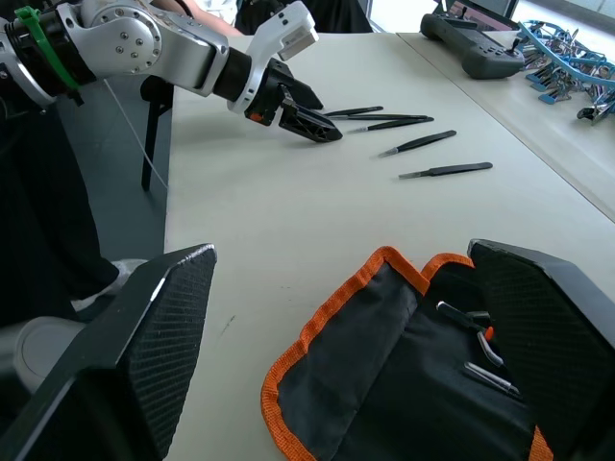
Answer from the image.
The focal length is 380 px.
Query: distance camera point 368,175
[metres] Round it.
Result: 0.36 metres
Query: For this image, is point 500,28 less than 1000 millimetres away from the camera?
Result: Yes
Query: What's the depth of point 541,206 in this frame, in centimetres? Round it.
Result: 33 centimetres
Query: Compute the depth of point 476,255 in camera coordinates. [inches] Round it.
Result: 4 inches
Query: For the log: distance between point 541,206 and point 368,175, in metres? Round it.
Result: 0.15 metres
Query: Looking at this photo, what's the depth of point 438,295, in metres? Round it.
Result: 0.26 metres
